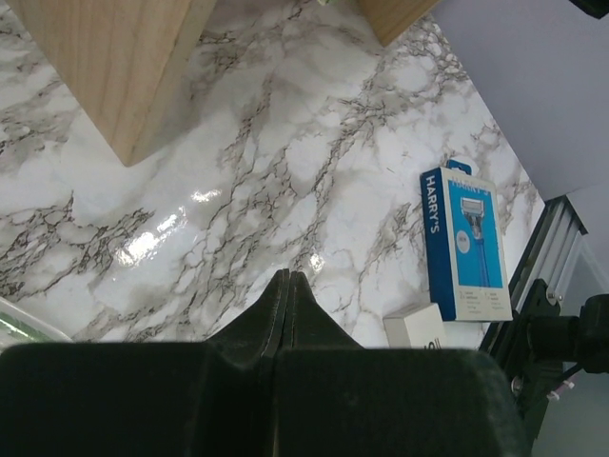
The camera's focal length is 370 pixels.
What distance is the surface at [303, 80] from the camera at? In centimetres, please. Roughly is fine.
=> 42 cm
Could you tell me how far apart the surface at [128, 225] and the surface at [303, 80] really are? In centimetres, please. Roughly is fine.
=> 25 cm
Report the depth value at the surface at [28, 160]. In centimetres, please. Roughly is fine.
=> 26 cm
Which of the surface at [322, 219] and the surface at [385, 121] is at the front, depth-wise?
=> the surface at [322, 219]
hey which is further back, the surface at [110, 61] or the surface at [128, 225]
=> the surface at [128, 225]
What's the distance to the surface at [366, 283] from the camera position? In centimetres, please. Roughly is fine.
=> 41 cm
